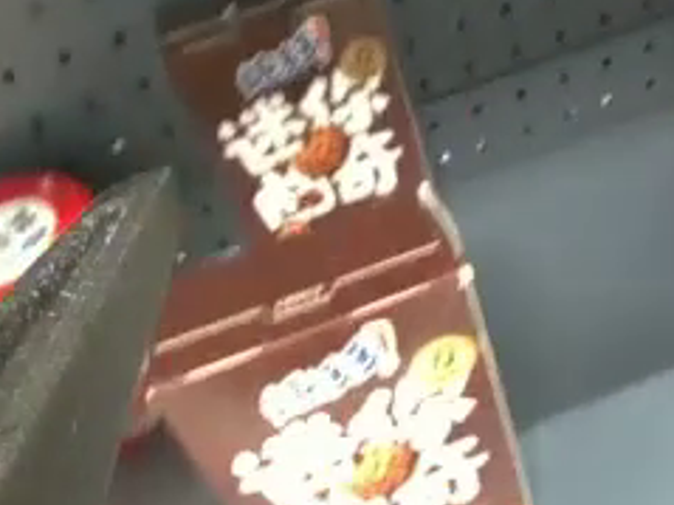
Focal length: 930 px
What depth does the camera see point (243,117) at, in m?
~0.401 metres

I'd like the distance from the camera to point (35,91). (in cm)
~42.8 centimetres

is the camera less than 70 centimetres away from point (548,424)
yes

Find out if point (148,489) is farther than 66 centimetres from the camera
no

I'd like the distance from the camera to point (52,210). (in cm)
~39.5 centimetres

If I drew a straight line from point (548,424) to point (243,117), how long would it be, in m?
~0.183 metres

